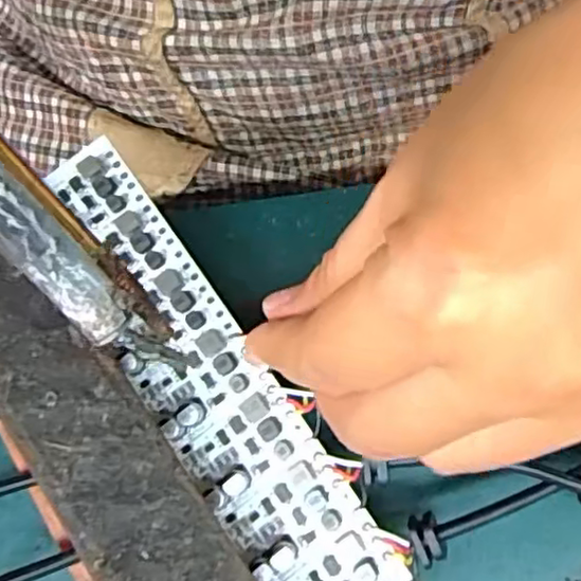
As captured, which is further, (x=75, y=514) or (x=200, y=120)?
(x=200, y=120)

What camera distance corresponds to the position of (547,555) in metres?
0.21

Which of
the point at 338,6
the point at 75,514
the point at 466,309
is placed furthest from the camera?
the point at 338,6

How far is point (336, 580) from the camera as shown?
194mm

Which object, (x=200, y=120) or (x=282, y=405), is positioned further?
(x=200, y=120)

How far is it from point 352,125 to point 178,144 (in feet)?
0.29

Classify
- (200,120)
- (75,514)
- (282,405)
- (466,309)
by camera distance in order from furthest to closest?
(200,120), (282,405), (75,514), (466,309)

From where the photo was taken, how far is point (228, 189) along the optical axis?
350 millimetres

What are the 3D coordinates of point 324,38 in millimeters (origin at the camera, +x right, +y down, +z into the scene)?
(14, -103, 266)

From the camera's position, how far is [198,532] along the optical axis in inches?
7.19

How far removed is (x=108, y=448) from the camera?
187mm

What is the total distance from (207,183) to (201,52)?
0.08 metres

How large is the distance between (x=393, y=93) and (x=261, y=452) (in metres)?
0.17

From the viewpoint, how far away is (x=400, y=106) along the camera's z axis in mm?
303

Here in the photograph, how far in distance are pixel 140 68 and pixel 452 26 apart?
5.45 inches

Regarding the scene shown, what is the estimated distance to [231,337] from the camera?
209 mm

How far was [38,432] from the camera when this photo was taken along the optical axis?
0.609ft

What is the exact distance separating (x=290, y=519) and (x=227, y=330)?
0.06 m

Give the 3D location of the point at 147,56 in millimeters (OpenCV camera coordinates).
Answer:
(-60, -100, 286)

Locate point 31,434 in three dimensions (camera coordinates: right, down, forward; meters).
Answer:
(-0.067, 0.037, 0.185)

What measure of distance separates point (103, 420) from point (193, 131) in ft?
0.61

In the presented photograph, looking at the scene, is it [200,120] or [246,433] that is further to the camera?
[200,120]

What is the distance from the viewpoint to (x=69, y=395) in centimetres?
19.0
